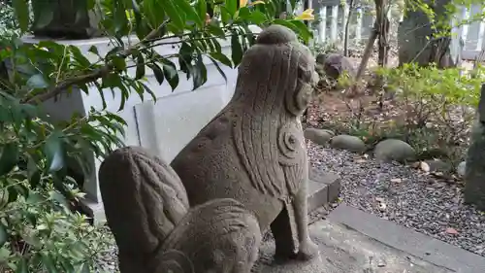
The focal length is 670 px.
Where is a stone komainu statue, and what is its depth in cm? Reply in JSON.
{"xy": [223, 177], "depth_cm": 190.5}
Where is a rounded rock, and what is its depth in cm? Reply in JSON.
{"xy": [394, 152], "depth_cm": 401.0}
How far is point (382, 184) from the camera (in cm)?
365.0
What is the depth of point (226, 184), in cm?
190.2
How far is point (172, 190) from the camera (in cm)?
181.5
